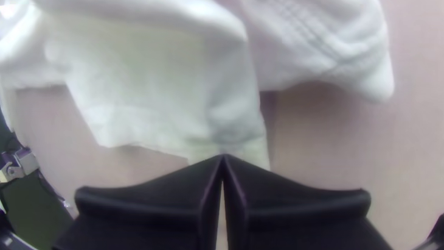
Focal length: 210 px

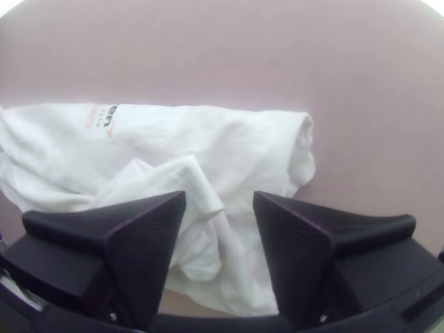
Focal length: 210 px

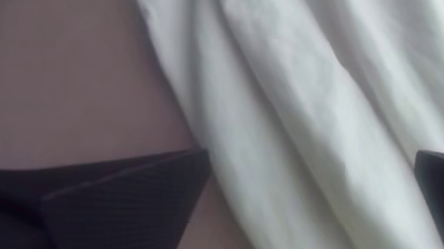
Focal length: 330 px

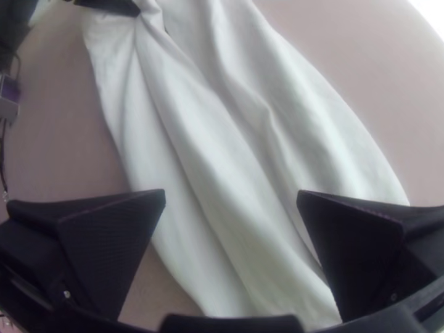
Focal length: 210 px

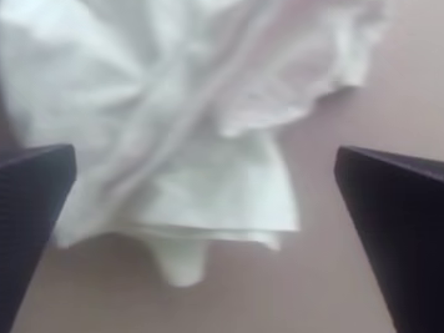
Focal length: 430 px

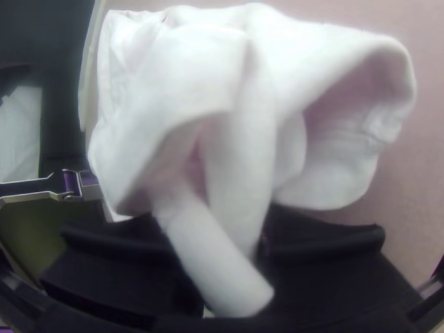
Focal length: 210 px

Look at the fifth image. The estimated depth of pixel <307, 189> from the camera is 24.4 cm.
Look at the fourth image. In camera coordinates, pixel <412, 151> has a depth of 13.4 cm.
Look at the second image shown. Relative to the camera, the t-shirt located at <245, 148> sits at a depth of 12.4 cm.
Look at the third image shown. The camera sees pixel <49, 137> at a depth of 27.5 cm.
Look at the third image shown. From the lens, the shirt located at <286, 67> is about 18.8 cm away.
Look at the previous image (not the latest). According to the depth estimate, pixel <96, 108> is 18.4 cm from the camera.
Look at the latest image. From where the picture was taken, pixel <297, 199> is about 8.9 cm away.
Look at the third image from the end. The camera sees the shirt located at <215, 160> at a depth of 14.5 cm.
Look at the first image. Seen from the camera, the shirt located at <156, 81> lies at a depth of 12.8 cm.
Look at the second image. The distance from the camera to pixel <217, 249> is 13.5 cm.
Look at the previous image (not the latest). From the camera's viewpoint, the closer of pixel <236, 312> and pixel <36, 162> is pixel <36, 162>.
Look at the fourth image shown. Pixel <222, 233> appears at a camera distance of 15.3 cm.
